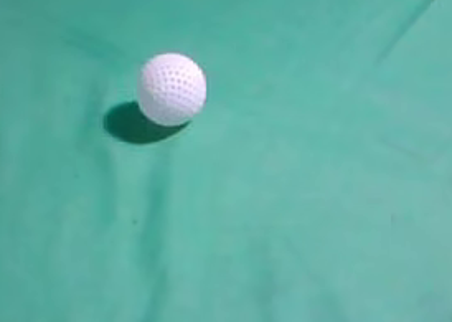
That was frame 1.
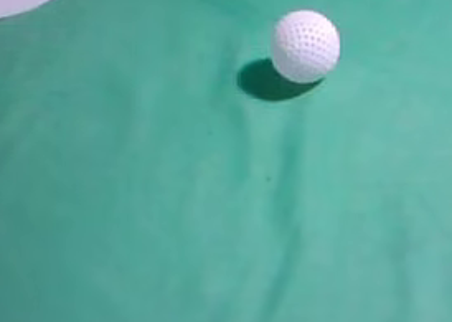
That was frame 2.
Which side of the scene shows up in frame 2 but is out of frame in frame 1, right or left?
left

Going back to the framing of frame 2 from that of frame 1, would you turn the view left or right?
left

